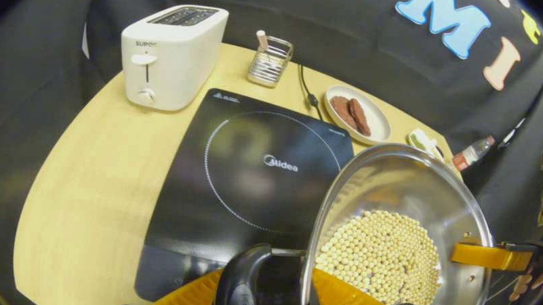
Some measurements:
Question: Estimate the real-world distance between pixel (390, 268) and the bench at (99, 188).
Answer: Just about 32.8 cm.

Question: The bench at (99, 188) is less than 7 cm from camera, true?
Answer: No

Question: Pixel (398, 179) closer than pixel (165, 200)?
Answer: No

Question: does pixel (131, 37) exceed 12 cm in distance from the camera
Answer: Yes

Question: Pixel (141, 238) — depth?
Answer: 16.4 cm.

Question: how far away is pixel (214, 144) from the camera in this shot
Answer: Maybe 23.2 cm.

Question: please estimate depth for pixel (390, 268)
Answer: About 17.4 cm from the camera.

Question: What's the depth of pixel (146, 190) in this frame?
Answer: That's 19.8 cm.

